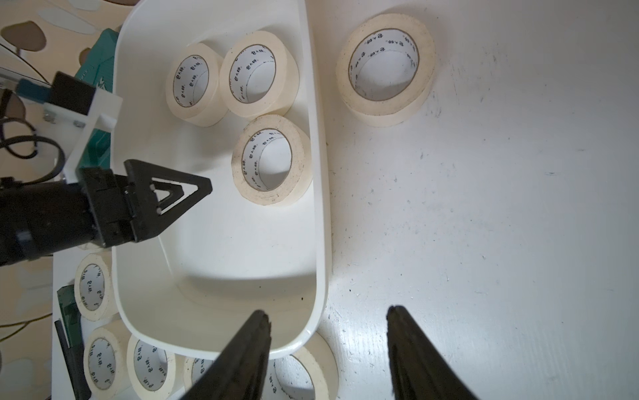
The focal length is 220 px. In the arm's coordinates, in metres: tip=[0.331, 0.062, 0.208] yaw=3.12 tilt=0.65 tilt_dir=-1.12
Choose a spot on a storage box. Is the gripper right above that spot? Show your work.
Storage box: pixel (321, 207)
Where the gripper would land: (375, 256)
Gap right in the picture ≈ -0.040 m
Gap up in the picture ≈ 0.053 m
Picture right, in the arm's axes = (cos(yaw), sin(yaw)) = (cos(3.12), sin(3.12)) = (-1.000, 0.022)
Picture up, in the arm's axes = (-sin(yaw), cos(yaw)) = (-0.022, -1.000)
Move = gap right · picture right + gap up · picture up = -0.040 · (-1.000, 0.022) + 0.053 · (-0.022, -1.000) = (0.039, -0.054) m
New position = tip + move = (0.331, 0.062) + (0.039, -0.054) = (0.370, 0.008) m
Distance to move = √(0.039² + (-0.054)²) = 0.067 m
Lined up (within 0.02 m)? 0.067 ≥ 0.02, so no
